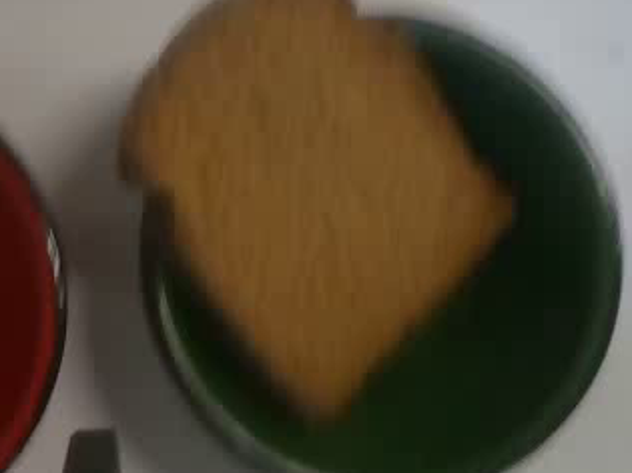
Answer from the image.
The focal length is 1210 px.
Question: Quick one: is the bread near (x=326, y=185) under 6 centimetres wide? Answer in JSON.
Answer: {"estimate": false}

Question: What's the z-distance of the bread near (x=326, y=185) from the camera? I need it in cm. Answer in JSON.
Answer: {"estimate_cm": 37.1}

